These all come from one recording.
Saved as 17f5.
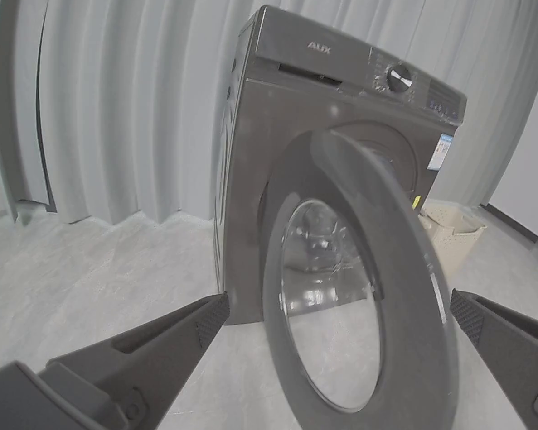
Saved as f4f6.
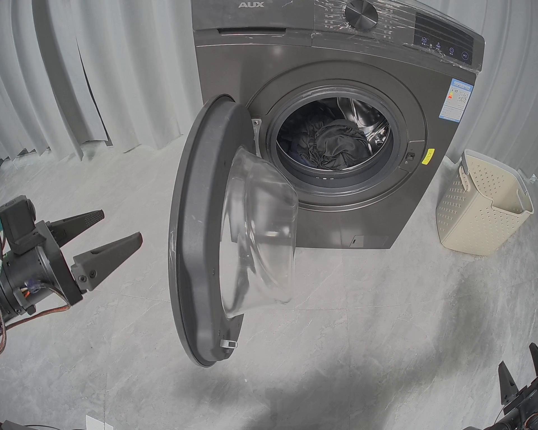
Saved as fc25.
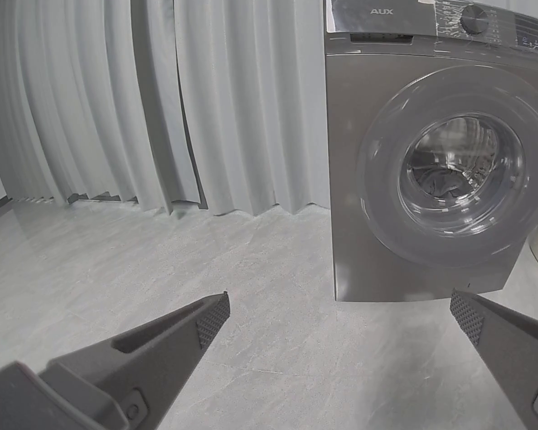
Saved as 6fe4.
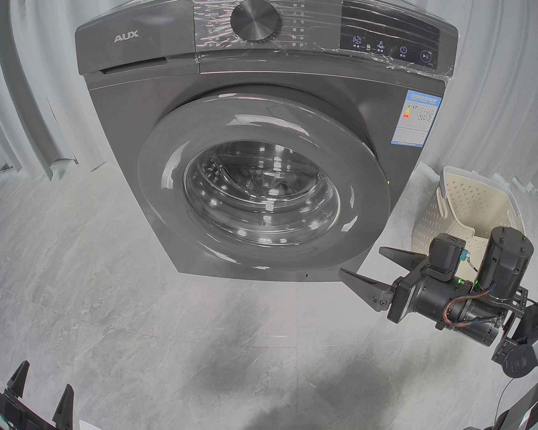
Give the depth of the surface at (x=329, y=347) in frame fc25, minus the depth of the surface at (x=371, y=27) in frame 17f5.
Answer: -11.1 centimeters.
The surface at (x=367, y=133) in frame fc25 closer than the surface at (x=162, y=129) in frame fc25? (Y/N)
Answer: Y.
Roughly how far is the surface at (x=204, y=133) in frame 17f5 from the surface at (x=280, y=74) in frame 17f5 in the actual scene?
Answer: About 64.7 centimeters.
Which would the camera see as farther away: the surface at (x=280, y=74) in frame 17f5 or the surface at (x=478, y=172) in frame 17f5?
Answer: The surface at (x=478, y=172) in frame 17f5.
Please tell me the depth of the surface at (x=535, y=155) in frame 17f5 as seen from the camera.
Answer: About 130.6 centimeters.
